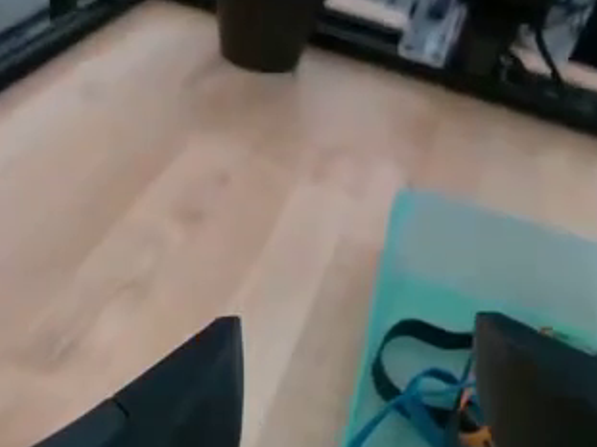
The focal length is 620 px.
deeper of point (369, 361) and point (217, 35)	point (217, 35)
point (283, 327) z distance from camera (centimeters)	37.3
viewer distance to point (327, 413) (centimeters)	33.3
camera depth of point (482, 321) (centimeters)	10.3
est. distance point (283, 327) to point (457, 423) (centimeters)	11.3
point (457, 423) vs point (227, 286) closest	point (457, 423)
Euclidean point (227, 286)–point (482, 321) (centimeters)	29.6
